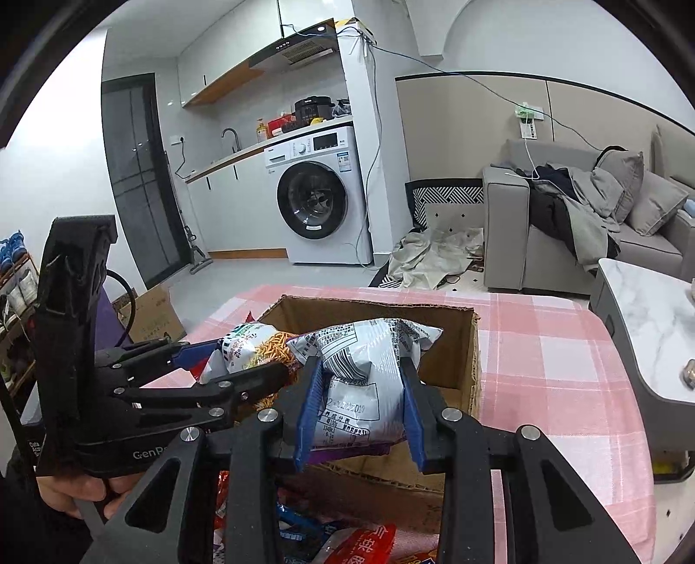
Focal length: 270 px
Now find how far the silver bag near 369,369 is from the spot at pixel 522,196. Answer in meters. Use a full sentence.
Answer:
Between the spot at pixel 522,196 and the silver bag near 369,369, the distance is 1.22 metres.
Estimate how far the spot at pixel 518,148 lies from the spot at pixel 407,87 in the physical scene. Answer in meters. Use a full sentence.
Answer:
The distance of the spot at pixel 407,87 from the spot at pixel 518,148 is about 0.98 metres.
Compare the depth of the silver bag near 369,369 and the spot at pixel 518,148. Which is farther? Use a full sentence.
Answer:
Comparing the silver bag near 369,369 with the spot at pixel 518,148, the object at greater depth is the spot at pixel 518,148.
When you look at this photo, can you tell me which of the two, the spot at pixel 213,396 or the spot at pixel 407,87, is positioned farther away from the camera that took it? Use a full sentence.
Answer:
Of the pair the spot at pixel 213,396 and the spot at pixel 407,87, the one farther out is the spot at pixel 407,87.
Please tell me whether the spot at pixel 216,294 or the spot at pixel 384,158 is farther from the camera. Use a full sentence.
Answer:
Of the spot at pixel 216,294 and the spot at pixel 384,158, the more remote from the camera is the spot at pixel 216,294.
